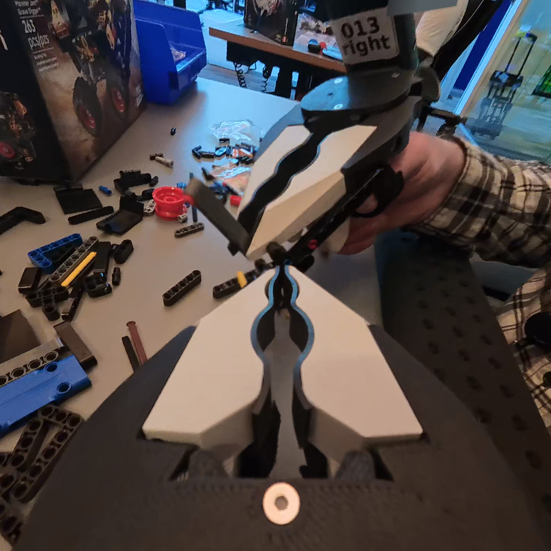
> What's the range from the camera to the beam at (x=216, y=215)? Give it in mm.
134
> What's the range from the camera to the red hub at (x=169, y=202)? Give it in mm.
286
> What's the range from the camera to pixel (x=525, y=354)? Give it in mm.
240
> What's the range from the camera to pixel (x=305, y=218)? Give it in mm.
155
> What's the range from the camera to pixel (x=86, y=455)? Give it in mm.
58
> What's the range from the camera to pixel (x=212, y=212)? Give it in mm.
132
